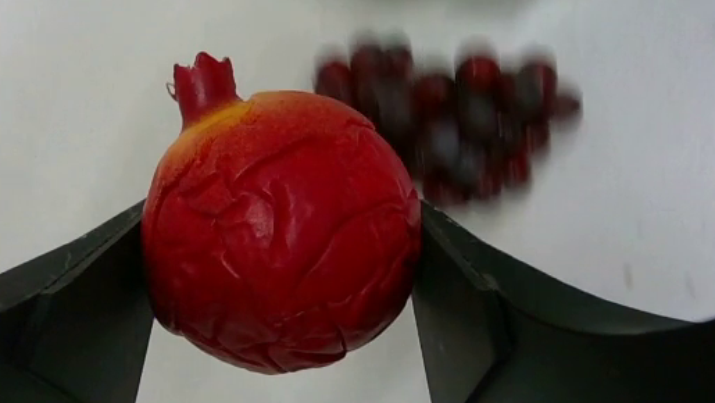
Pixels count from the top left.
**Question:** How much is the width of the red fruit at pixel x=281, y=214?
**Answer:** Around 0.058 m across.

